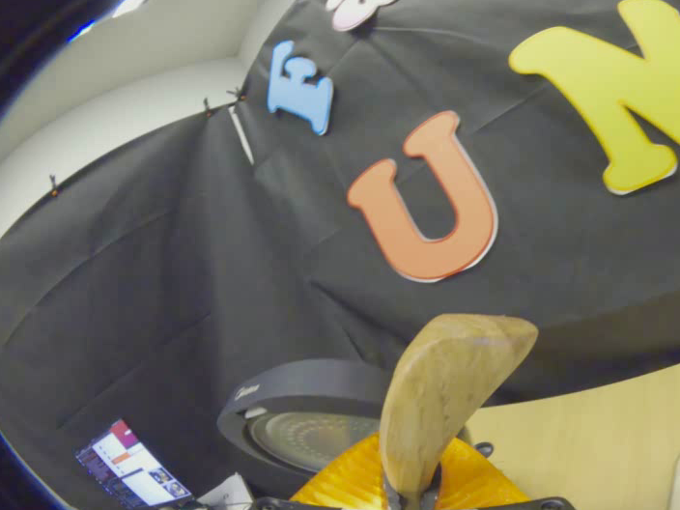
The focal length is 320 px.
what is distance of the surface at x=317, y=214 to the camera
That's 0.831 m.
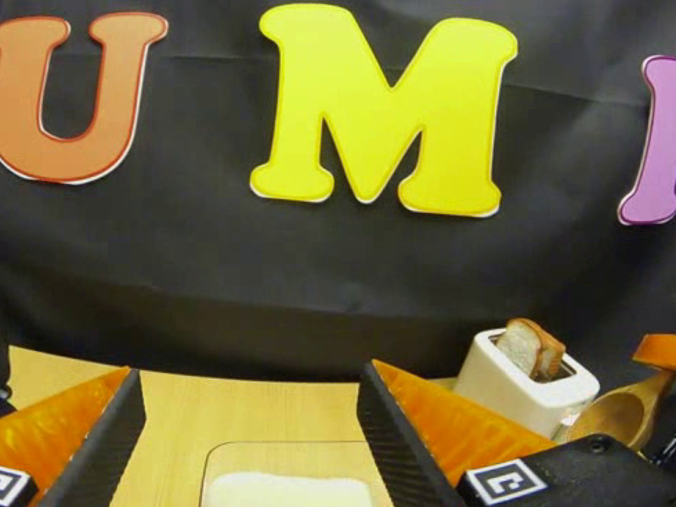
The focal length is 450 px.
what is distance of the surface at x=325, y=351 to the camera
That's 0.645 m.
